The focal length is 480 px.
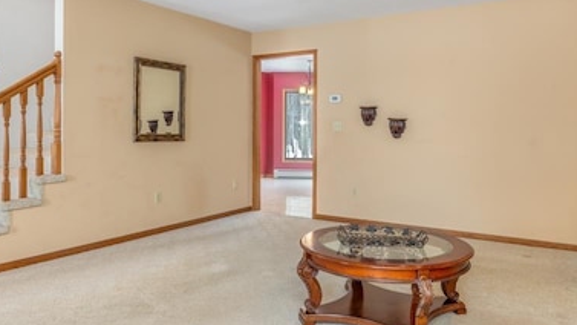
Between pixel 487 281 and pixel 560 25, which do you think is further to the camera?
pixel 560 25

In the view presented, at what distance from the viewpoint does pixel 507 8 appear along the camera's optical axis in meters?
4.70

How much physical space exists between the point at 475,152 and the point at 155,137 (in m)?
3.29

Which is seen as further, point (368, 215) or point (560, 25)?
point (368, 215)

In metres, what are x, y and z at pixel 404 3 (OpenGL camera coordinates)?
(1.18, 1.61, -4.89)

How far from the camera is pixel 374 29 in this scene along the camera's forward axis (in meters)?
5.47

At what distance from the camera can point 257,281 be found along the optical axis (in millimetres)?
3476

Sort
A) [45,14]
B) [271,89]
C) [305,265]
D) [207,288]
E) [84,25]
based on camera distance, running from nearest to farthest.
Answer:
[305,265] < [207,288] < [84,25] < [45,14] < [271,89]

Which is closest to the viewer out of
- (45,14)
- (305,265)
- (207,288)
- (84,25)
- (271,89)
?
(305,265)

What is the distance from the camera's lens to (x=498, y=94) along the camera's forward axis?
4.79 meters

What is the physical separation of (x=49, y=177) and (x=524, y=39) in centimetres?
451

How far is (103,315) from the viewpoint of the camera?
2.84 metres

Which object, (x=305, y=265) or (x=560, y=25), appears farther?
(x=560, y=25)

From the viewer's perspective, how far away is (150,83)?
4944 millimetres

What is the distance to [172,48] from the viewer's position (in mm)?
5217

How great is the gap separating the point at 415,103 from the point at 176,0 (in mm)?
2726

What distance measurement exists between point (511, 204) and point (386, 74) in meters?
1.89

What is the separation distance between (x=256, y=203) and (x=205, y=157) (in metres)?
1.18

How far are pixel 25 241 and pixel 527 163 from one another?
14.9 ft

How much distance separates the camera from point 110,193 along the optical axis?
4.64 meters

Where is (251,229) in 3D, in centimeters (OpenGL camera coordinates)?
(-40, -73, -531)

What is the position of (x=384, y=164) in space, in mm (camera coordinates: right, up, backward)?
(1089, -24, -5488)

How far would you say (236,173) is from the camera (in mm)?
6212
